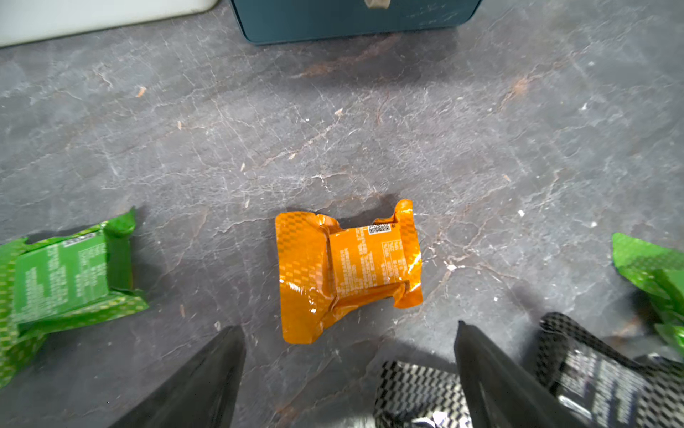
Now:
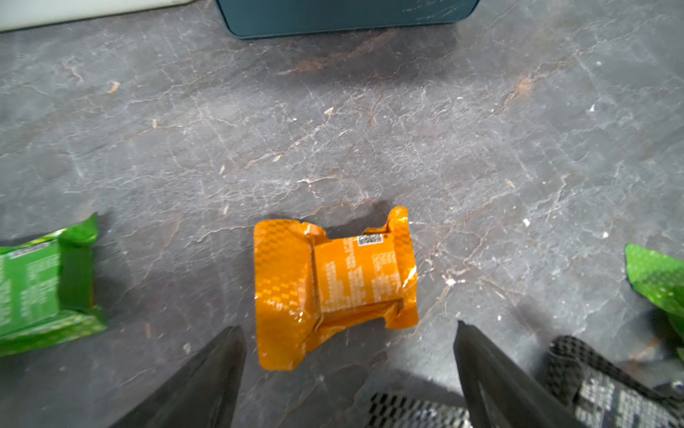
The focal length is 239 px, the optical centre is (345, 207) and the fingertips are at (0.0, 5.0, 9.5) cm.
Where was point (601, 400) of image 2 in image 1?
[585, 368]
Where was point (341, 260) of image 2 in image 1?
[353, 247]
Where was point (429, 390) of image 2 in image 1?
[432, 362]
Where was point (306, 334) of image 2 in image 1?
[324, 312]
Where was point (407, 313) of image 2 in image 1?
[413, 294]
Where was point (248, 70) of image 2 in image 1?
[263, 74]
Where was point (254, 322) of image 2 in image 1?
[278, 302]
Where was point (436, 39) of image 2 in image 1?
[437, 42]
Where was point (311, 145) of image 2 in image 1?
[323, 143]
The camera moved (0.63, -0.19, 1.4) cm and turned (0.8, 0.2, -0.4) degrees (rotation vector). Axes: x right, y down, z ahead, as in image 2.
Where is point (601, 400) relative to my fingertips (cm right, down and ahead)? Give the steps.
In image 1: (585, 368)
Lens distortion: small
Corrected for the turn = (585, 368) rotated by (-0.8, -0.2, 0.4) degrees = (584, 374)
Parallax in y = 374 − 400 = -26 px
Pixels from centre = 374 − 207 = 167 px
Depth = (focal length × move down − pixels from centre × move ahead) / parallax = (239 × (-0.19) − 167 × 1.4) / (-26) = (-45.41 − 233.8) / (-26) = -279.21 / (-26) = 10.7 cm
Right of the camera ≈ 11.5 cm
Down from the camera ≈ 8.1 cm
Offset = (right, down, depth) − fingertips = (11.5, 8.1, 10.7) − (0.0, 5.0, 9.5) = (11.5, 3.1, 1.2) cm
Would closing now pinch that exact spot? no
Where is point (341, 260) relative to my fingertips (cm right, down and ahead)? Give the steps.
In image 1: (353, 247)
Lens distortion: small, but non-square pixels can throw off triangulation
Estimated depth ≈ 11.7 cm
Right of the camera ≈ -0.2 cm
Down from the camera ≈ 2.4 cm
Offset = (right, down, depth) − fingertips = (-0.2, 2.4, 11.7) − (0.0, 5.0, 9.5) = (-0.2, -2.6, 2.2) cm
Would closing now pinch that exact spot? no
